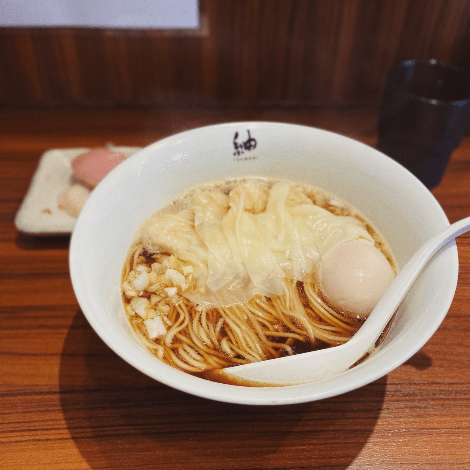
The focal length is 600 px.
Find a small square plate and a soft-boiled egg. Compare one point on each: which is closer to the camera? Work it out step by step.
Small square plate: pixel (48, 192), depth ~ 44.3 cm
Soft-boiled egg: pixel (355, 277), depth ~ 32.7 cm
Compare the depths: 32.7 < 44.3
Answer: soft-boiled egg
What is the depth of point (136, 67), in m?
0.522
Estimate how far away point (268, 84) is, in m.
0.546
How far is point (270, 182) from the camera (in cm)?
39.2
